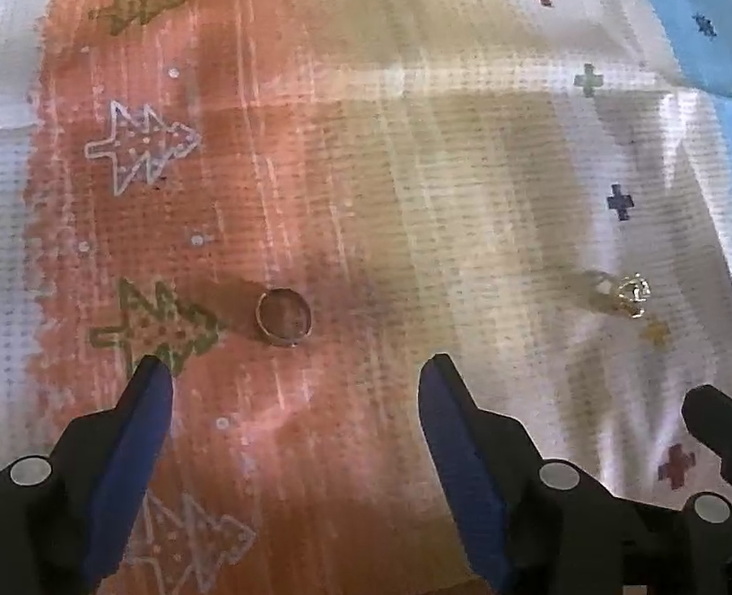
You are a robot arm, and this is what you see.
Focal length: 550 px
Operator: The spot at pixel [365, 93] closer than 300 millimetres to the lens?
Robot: yes
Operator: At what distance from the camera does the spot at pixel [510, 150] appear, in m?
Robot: 0.209 metres
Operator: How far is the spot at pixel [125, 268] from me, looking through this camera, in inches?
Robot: 6.5 inches
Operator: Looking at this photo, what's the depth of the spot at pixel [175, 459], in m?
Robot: 0.156 metres
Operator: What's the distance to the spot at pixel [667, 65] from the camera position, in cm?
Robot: 24.5 centimetres
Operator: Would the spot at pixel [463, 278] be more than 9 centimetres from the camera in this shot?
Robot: yes
